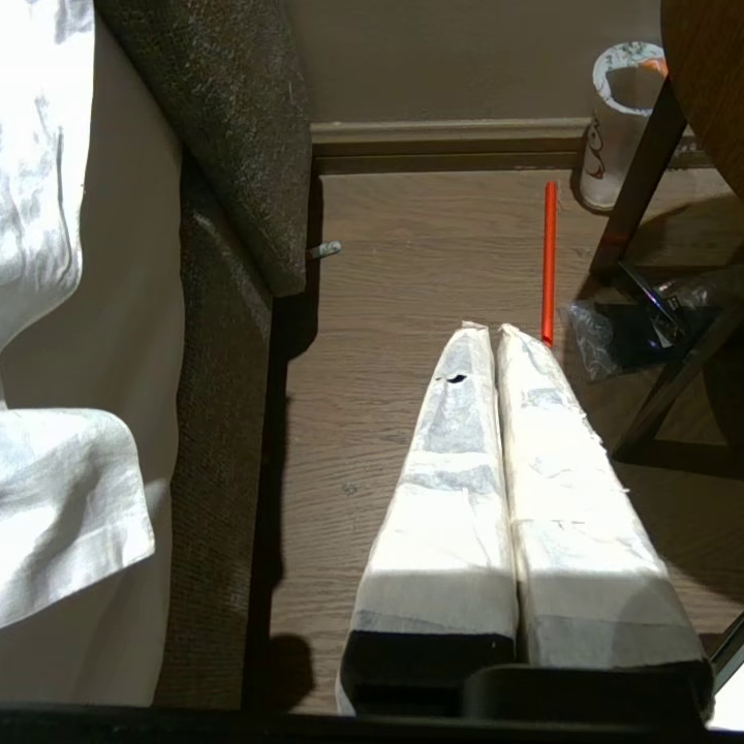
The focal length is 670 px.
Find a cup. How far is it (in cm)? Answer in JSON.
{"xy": [623, 114], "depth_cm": 67.8}
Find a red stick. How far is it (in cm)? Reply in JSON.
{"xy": [550, 257], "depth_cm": 82.6}
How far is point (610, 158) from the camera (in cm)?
76.0
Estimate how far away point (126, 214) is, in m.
0.382
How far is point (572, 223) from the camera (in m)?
0.848
